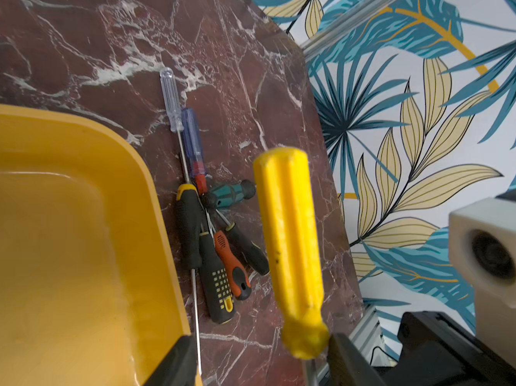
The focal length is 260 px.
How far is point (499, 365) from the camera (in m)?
0.120
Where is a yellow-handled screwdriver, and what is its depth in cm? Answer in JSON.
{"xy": [281, 164], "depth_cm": 7.8}
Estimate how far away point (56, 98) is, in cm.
22.4
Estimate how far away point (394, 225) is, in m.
0.672
